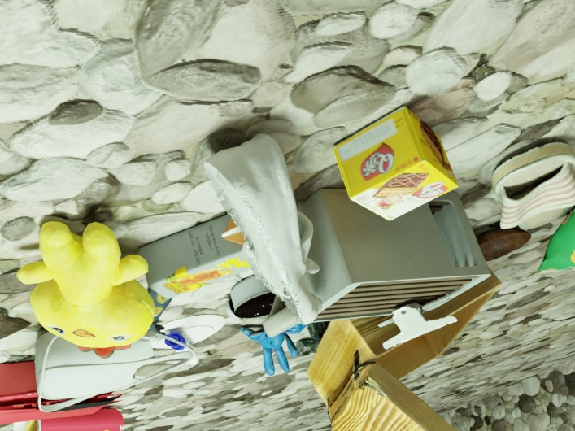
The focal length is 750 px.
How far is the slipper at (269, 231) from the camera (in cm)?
73.9
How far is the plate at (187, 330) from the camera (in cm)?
116.7
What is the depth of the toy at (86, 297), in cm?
79.1
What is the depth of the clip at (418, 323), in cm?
94.5
